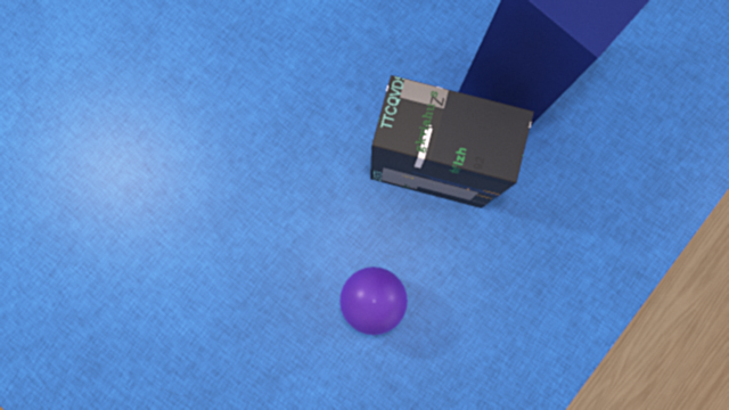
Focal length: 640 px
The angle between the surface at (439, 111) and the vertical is 90°.
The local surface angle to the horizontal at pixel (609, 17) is 0°.
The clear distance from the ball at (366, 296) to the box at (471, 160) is 3.5 inches.
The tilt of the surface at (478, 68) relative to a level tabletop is 90°.
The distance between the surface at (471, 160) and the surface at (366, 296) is 6.6 inches.
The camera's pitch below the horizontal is 82°.
